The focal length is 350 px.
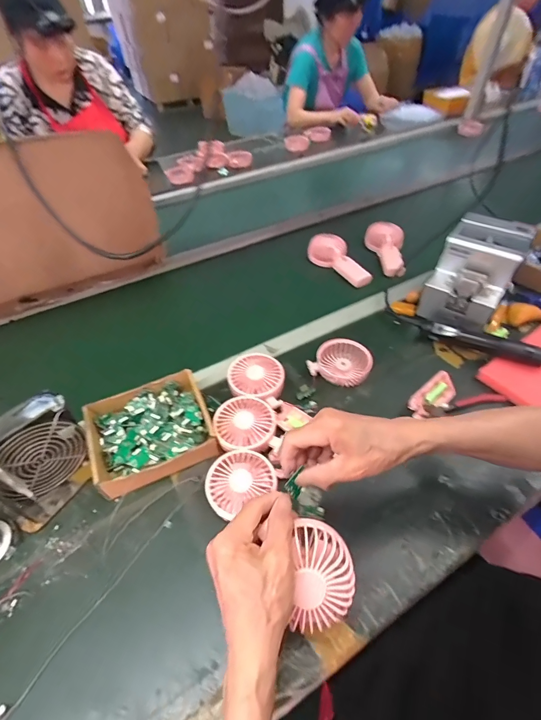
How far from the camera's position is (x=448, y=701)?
0.367 m

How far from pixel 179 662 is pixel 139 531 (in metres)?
0.145

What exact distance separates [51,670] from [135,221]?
777mm

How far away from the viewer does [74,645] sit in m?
0.370

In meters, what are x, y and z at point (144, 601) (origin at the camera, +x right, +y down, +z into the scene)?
(-0.142, 0.273, 0.396)

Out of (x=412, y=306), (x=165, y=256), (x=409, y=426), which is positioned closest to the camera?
(x=409, y=426)

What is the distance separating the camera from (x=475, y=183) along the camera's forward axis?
3.611ft

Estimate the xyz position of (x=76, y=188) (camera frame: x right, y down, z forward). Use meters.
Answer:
(-0.401, -0.356, 0.726)

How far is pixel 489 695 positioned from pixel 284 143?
4.865 feet

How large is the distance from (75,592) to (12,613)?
66 mm

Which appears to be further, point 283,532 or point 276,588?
point 283,532

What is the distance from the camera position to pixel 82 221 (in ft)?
2.512

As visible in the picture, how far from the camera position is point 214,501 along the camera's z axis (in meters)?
0.436

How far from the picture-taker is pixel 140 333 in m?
0.856

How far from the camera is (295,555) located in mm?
315

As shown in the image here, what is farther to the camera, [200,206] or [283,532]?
[200,206]

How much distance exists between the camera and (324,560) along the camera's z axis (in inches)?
12.33

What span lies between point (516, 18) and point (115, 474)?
1.854 meters

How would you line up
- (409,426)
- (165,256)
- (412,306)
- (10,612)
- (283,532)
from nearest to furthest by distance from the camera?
(283,532), (409,426), (10,612), (412,306), (165,256)

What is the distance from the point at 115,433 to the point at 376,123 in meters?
1.473

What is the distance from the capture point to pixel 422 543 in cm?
43.1

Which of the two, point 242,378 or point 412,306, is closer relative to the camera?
point 242,378

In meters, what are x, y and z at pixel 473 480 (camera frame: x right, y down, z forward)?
(0.278, 0.165, 0.480)
